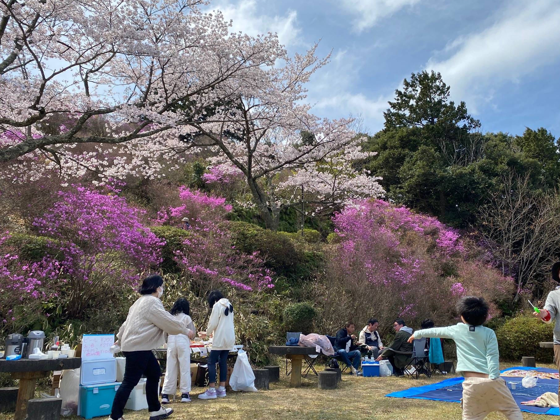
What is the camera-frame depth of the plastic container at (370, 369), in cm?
741.0
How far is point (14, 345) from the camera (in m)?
3.873
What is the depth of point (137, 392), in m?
4.484
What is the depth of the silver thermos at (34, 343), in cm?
397.1
